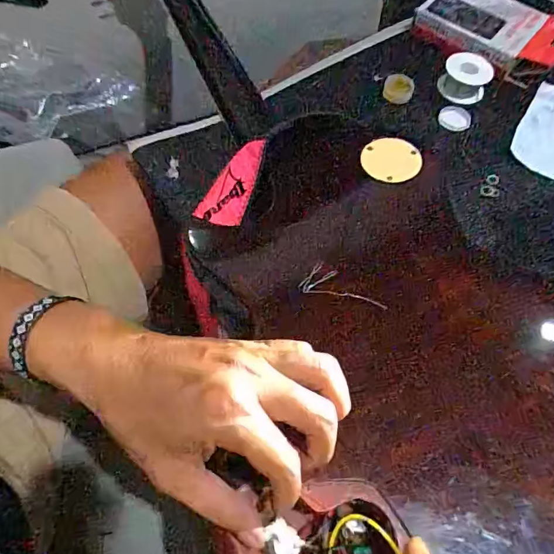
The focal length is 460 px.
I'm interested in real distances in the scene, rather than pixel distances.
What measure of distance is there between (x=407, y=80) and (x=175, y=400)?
1.495ft

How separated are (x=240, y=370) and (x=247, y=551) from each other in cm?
10.6

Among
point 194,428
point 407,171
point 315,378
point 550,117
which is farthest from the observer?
point 550,117

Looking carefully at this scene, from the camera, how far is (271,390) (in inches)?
9.08

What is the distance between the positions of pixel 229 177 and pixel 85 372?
0.229 m

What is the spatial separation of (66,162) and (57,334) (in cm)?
46.9

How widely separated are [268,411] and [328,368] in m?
0.038

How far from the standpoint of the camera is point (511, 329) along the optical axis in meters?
0.492

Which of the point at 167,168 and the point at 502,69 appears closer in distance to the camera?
the point at 167,168

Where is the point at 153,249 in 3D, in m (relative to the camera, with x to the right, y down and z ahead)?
(-0.134, -0.030, 0.499)

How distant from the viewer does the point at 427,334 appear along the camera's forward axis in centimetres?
52.6

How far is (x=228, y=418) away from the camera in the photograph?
21.1 centimetres

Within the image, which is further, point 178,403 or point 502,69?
point 502,69

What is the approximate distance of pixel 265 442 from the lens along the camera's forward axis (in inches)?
8.71

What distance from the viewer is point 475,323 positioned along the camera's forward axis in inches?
19.88

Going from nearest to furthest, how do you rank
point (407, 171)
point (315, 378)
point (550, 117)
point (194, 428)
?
point (194, 428) → point (315, 378) → point (407, 171) → point (550, 117)

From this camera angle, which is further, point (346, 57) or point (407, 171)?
point (346, 57)

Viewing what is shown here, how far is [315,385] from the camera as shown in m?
0.240

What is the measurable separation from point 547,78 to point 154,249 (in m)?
0.493

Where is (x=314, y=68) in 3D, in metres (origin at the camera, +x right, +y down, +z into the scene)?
(0.045, -0.250, 0.553)

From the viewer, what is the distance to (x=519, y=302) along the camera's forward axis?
0.487 m

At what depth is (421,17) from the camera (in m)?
0.557

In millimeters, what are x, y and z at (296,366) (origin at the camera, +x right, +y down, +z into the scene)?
(10, 47, 240)
